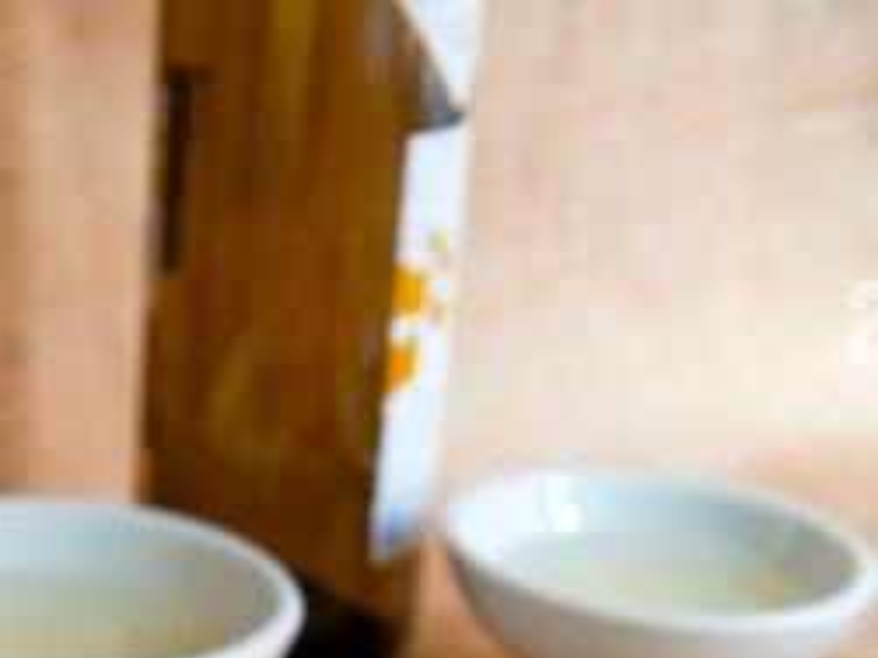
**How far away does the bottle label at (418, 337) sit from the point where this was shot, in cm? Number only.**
83.1

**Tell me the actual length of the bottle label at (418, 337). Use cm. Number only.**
9.6

